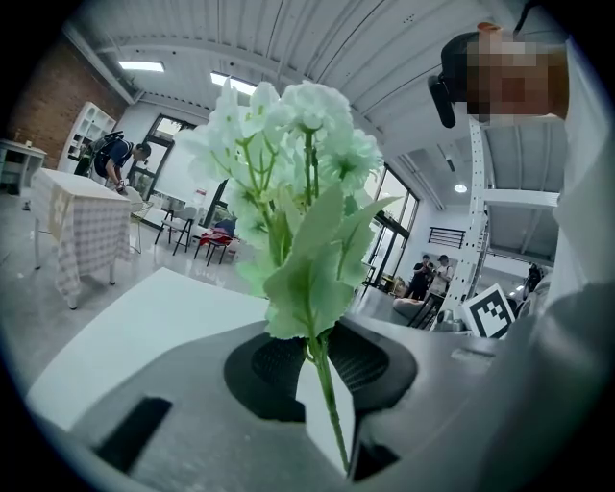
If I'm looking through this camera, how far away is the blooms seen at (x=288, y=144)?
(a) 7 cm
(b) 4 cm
a
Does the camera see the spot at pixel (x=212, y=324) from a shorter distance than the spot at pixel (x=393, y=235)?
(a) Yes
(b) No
a
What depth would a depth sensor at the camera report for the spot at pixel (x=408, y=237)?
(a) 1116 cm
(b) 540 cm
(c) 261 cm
b
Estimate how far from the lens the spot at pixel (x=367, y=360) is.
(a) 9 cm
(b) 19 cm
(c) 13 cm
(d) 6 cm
d
